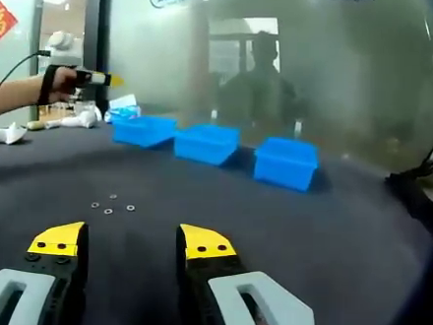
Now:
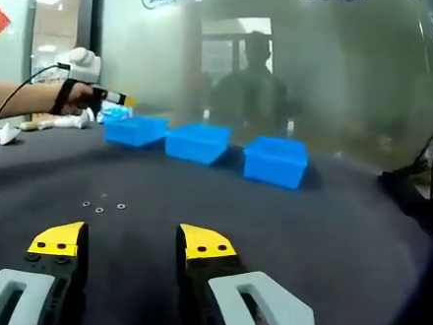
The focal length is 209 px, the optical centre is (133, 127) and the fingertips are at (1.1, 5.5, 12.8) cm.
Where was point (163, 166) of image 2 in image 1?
[172, 167]
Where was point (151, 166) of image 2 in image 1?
[159, 167]
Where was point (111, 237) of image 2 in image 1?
[114, 238]
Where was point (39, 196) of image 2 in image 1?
[44, 196]
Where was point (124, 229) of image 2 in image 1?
[127, 230]
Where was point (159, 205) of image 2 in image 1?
[167, 206]
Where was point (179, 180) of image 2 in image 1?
[188, 181]
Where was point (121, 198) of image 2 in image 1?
[130, 200]
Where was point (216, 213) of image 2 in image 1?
[222, 214]
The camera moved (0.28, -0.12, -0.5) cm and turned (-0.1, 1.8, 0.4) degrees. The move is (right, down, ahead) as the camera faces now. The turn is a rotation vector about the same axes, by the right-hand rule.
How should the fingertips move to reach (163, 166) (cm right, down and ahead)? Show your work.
Match in image 1: (172, 167)
Lens distortion: small
Corrected for the turn = (172, 167) rotated by (0.1, -1.8, -0.4) degrees = (166, 166)
Parallax in x = 166 - 163 = 3 px, too small to triangulate
Depth by eye: about 39.2 cm
Right of the camera: about 5.9 cm
Down from the camera: about 7.5 cm
Offset = (right, down, depth) - fingertips = (5.9, 7.5, 39.2) - (1.1, 5.5, 12.8) = (4.8, 2.0, 26.4) cm
Would closing now pinch that exact spot? no
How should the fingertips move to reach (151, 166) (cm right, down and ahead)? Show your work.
Match in image 1: (159, 167)
Lens distortion: small
Corrected for the turn = (159, 167) rotated by (0.1, -1.8, -0.4) degrees = (153, 166)
Parallax in x = 153 - 151 = 2 px, too small to triangulate
Depth by eye: about 39.5 cm
Right of the camera = (x - centre x) * depth / focal length = (151 - 133) * 39.5 / 209 = 3.4 cm
Down from the camera = (y - centre y) * depth / focal length = (166 - 127) * 39.5 / 209 = 7.4 cm
Offset = (right, down, depth) - fingertips = (3.4, 7.4, 39.5) - (1.1, 5.5, 12.8) = (2.3, 1.9, 26.7) cm
Would closing now pinch that exact spot? no
